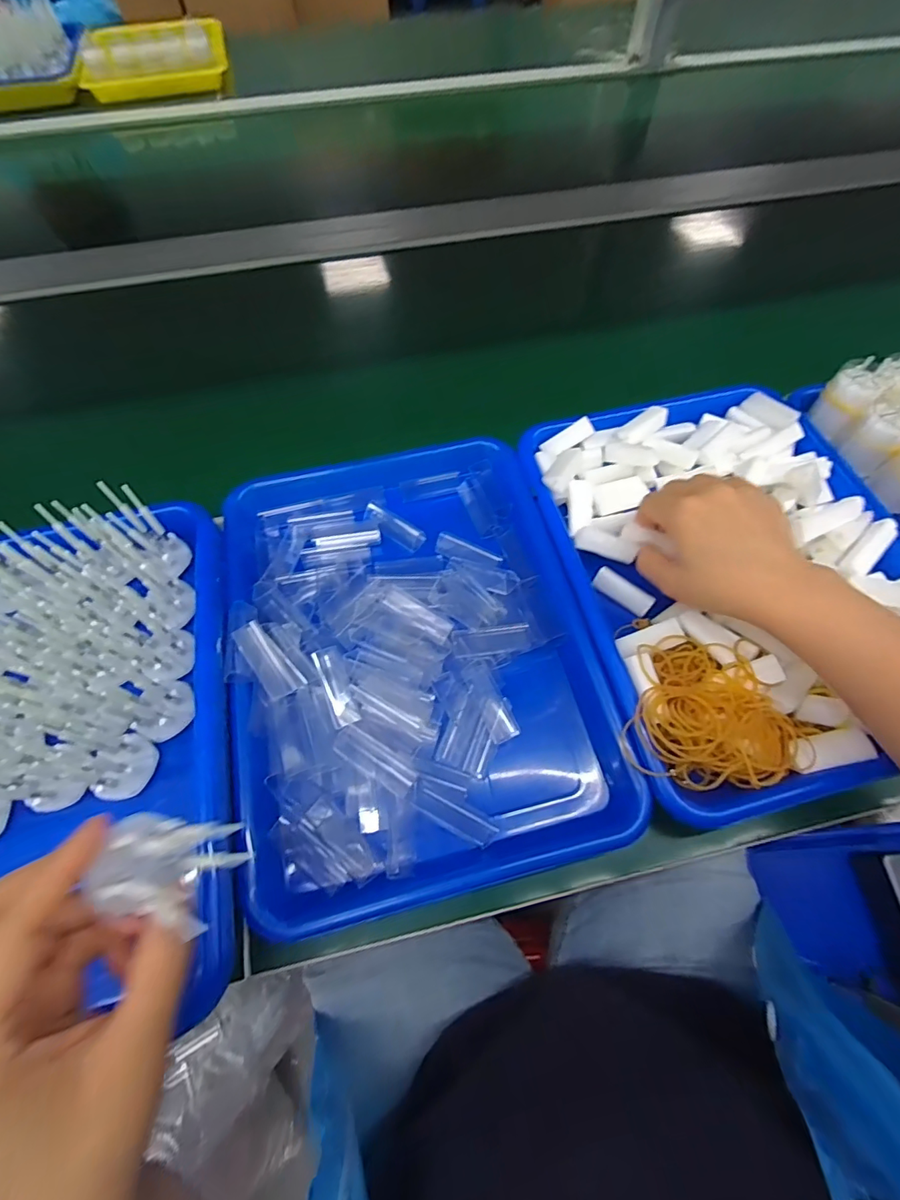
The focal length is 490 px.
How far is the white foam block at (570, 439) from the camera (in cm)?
42.2
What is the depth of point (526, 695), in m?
0.340
